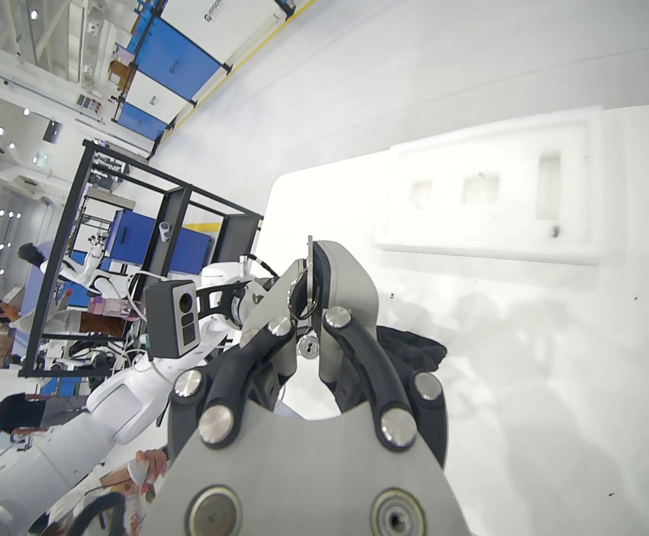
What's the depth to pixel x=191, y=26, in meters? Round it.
Its depth is about 2.73 m.
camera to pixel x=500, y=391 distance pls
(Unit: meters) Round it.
Close to 0.31 m.
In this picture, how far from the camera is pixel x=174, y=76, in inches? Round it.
Roughly 136 in.
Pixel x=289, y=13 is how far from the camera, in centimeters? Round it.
Around 237 cm.
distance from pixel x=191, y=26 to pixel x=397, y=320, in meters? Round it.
About 4.14 m, straight-line.
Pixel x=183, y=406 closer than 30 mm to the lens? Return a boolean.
false
